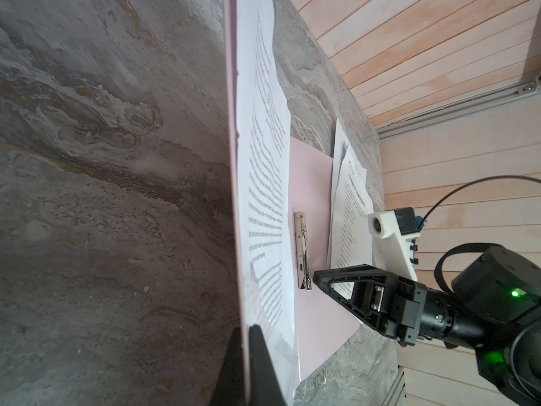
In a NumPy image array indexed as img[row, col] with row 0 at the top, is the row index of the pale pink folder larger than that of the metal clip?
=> yes
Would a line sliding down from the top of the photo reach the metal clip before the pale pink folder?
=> yes
